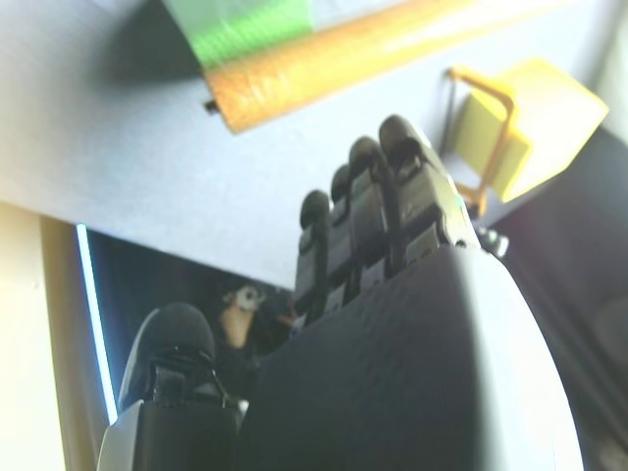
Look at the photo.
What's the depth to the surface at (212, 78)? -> 11.9 cm
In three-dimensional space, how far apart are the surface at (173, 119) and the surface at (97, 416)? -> 32.7 cm
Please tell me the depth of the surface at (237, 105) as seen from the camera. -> 12.5 cm
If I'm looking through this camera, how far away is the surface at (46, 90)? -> 15.4 cm
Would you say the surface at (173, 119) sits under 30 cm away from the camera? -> yep
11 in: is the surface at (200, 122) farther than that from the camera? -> nope
